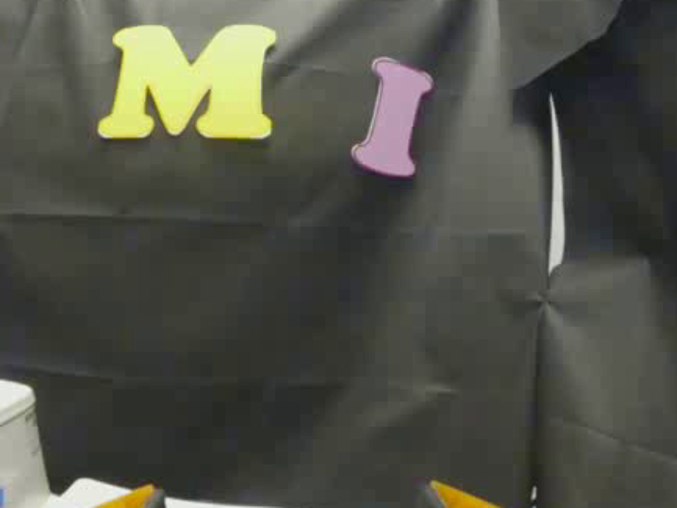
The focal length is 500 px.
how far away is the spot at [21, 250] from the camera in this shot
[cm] Approx. 98.4 cm
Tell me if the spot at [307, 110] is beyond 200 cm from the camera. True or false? False
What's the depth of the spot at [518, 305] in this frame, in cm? Approx. 106.6 cm
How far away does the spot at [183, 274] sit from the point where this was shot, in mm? Approx. 1042 mm
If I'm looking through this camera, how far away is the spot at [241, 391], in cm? Approx. 104.9 cm
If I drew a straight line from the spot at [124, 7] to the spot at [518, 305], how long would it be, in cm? Approx. 126.0 cm
